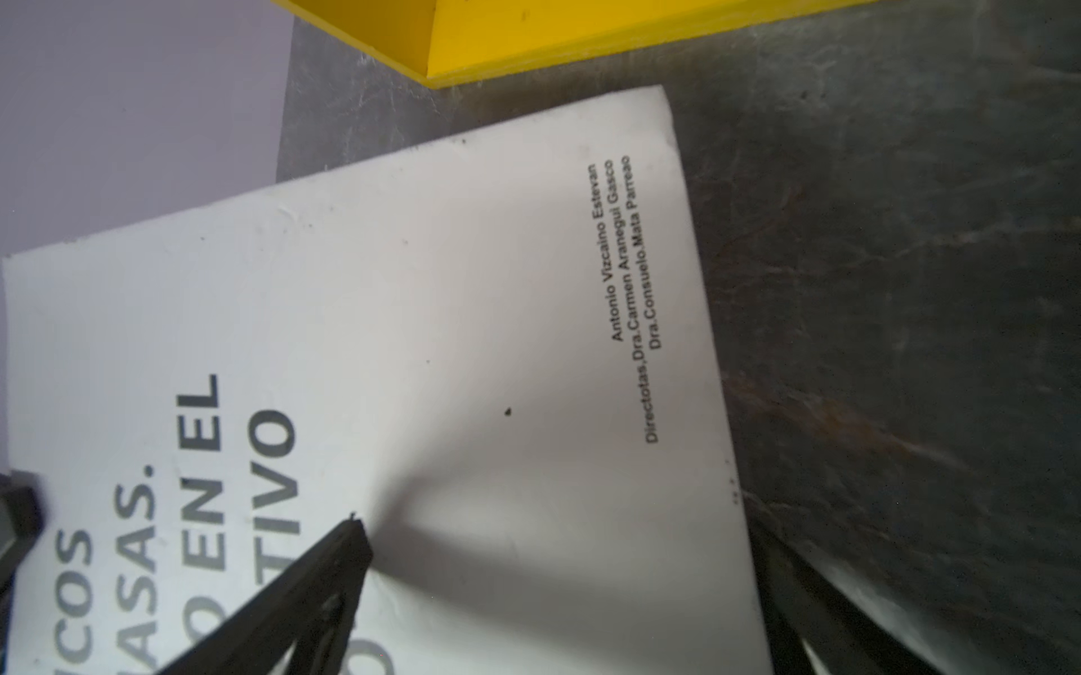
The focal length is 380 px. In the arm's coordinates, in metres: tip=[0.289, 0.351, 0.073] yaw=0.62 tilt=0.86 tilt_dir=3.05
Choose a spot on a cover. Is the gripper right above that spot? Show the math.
Cover: pixel (440, 291)
Spot straight below the gripper: (542, 542)
Gap right in the picture ≈ -0.016 m
Gap up in the picture ≈ 0.059 m
Picture right, in the arm's axes = (cos(yaw), sin(yaw)) = (cos(0.62), sin(0.62)) = (0.814, 0.581)
Picture up, in the arm's axes = (-sin(yaw), cos(yaw)) = (-0.581, 0.814)
Move = gap right × picture right + gap up × picture up = -0.016 × (0.814, 0.581) + 0.059 × (-0.581, 0.814) = (-0.047, 0.039) m
New position = tip + move = (0.289, 0.351) + (-0.047, 0.039) = (0.242, 0.390) m
Length of the move = √((-0.047)² + 0.039²) = 0.061 m
Lined up (within 0.02 m)? 0.061 ≥ 0.02, so no
